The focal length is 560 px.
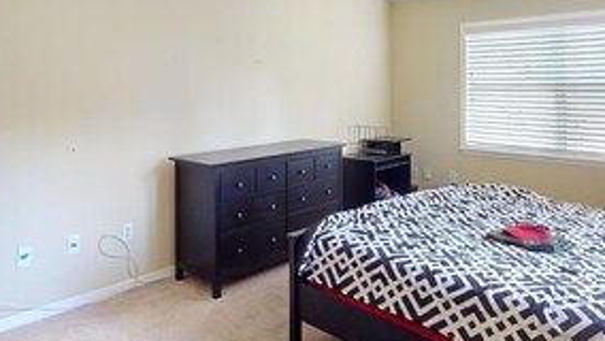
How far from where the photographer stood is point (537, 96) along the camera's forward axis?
5592 mm

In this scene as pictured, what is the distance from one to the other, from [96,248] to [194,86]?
4.62 feet

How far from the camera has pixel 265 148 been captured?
15.3ft

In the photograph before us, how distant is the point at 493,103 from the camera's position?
588 cm

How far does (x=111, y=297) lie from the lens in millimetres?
3786

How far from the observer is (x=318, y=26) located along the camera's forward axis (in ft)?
17.6

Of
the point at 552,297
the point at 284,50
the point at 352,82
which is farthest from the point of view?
the point at 352,82

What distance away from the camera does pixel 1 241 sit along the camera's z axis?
127 inches

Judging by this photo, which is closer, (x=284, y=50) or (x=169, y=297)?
(x=169, y=297)

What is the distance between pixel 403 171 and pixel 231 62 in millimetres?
2284

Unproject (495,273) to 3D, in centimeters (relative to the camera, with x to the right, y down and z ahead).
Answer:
(81, 43, 254)

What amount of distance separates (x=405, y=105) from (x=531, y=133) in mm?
1363

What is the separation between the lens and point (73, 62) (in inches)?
136

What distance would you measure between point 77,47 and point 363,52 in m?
3.35

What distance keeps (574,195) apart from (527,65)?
1.29 m

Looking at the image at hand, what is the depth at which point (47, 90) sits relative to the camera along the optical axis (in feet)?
11.0

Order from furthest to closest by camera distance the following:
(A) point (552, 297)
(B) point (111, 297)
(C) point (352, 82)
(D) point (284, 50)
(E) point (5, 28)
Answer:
(C) point (352, 82) > (D) point (284, 50) > (B) point (111, 297) > (E) point (5, 28) > (A) point (552, 297)

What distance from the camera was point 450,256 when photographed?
273 centimetres

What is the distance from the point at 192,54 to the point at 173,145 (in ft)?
2.38

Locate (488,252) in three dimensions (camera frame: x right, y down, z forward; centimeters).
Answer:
(88, 38, 283)

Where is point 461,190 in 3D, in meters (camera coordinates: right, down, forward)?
(1.09, 0.12, 4.09)

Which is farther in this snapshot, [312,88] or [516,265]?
[312,88]

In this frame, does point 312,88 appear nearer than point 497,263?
No
